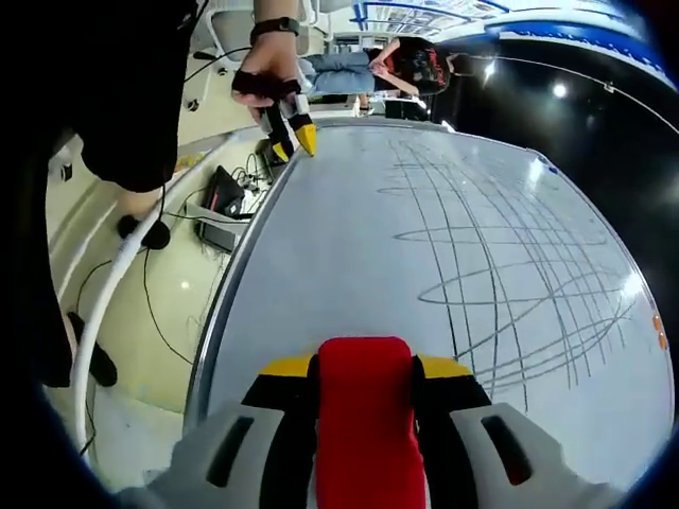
how far away is the whiteboard located at (456, 265) from the camera in this shot
Report lengths in cm. Tell me briefly.
=> It's roughly 17 centimeters from the lens.
What is the depth value of the board located at (350, 243) in cm? Tell me briefly.
=> I'd say 19 centimeters.
I need to know which is nearer the camera, pixel (390, 193) or the scribbles located at (509, 265). Tell me briefly.
=> The scribbles located at (509, 265), by the look of it.
